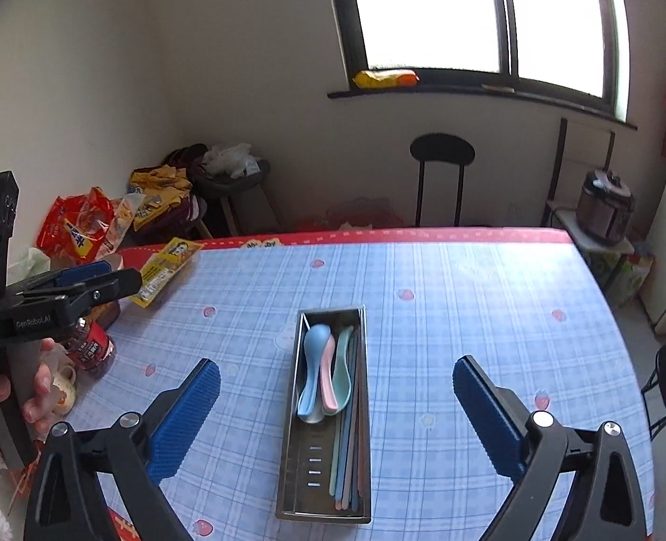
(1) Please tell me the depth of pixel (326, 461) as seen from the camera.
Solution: 284 millimetres
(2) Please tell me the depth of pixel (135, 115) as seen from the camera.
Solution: 882 millimetres
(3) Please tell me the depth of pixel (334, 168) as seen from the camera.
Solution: 1245 millimetres
